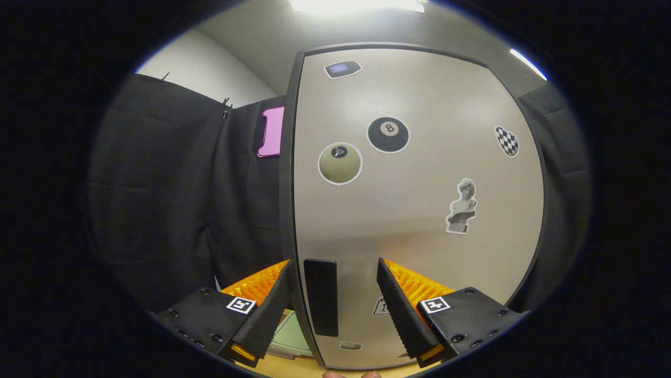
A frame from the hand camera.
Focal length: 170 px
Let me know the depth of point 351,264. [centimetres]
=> 16.1 centimetres from the camera.
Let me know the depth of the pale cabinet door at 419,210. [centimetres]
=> 15.3 centimetres from the camera.
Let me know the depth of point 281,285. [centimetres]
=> 10.4 centimetres from the camera.
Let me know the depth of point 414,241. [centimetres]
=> 15.1 centimetres from the camera.
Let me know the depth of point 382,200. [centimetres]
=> 16.1 centimetres from the camera.
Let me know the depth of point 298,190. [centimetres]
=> 17.8 centimetres from the camera.
